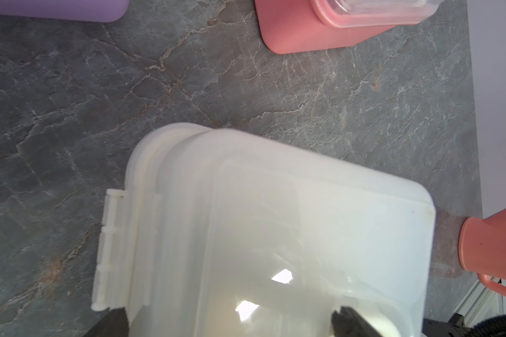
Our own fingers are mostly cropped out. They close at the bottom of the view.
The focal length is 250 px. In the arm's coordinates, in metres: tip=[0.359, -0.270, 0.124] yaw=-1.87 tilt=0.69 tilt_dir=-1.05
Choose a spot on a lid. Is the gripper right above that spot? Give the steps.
Lid: pixel (238, 300)
Going straight down, the gripper lands at: (226, 323)
Error right in the image ≈ -0.002 m
Error up in the image ≈ 0.013 m
Image right, in the arm's axes = (cos(yaw), sin(yaw)) = (cos(-1.87), sin(-1.87)) = (-0.295, -0.956)
Image up, in the arm's axes = (-sin(yaw), cos(yaw)) = (0.956, -0.295)
Move = error right · image right + error up · image up = -0.002 · (-0.295, -0.956) + 0.013 · (0.956, -0.295) = (0.013, -0.002) m
New position = tip + move = (0.359, -0.270) + (0.013, -0.002) = (0.372, -0.272) m
Length of the move = √(0.013² + (-0.002)²) = 0.013 m
Lined up (within 0.02 m)? 0.013 < 0.02, so yes
